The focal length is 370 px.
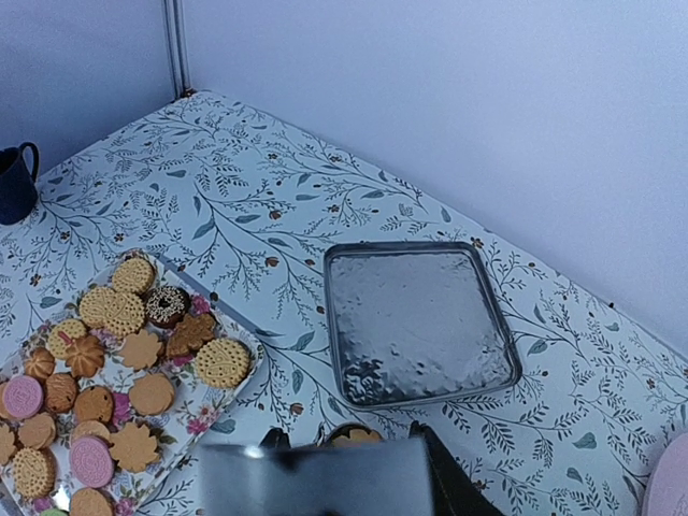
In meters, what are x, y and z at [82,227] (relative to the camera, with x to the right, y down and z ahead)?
(-0.349, -0.038, 0.399)

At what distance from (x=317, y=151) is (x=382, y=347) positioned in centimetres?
33.0

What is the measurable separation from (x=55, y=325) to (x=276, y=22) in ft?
1.666

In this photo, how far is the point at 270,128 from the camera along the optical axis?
0.576 meters

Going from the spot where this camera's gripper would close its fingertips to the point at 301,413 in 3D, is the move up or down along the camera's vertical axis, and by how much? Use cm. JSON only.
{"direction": "down", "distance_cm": 8.1}

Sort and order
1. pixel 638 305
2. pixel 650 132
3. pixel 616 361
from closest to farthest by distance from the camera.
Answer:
pixel 650 132, pixel 616 361, pixel 638 305

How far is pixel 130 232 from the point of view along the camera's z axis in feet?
1.314

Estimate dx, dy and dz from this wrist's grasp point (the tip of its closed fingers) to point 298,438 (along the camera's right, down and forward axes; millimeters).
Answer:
(-40, 98, 183)

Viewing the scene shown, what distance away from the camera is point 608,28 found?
246mm

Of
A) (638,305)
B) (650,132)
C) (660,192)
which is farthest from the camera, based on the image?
(638,305)

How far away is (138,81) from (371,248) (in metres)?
0.590

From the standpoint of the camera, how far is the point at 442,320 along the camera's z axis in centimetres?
36.2

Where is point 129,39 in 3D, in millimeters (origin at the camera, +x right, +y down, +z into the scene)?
(-408, -409, 525)

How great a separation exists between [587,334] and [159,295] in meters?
0.478

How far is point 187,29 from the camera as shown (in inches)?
23.16

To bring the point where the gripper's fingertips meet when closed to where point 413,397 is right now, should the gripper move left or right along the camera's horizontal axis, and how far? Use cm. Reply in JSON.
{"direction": "right", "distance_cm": 5.9}

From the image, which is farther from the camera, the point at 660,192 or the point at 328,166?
the point at 328,166

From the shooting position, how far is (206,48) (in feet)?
1.956

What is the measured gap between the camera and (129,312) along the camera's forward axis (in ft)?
1.023

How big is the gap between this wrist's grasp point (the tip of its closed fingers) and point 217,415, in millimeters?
214

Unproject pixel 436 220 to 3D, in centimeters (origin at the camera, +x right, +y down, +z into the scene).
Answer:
(11.9, -4.5, 46.4)

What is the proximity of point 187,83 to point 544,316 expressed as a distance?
0.789 meters

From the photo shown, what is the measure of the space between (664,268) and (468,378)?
11.94 inches

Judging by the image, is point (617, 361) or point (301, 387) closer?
point (301, 387)

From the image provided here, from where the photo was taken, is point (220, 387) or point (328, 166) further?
point (328, 166)

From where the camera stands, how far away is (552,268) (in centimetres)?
44.9

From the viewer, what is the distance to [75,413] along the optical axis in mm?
245
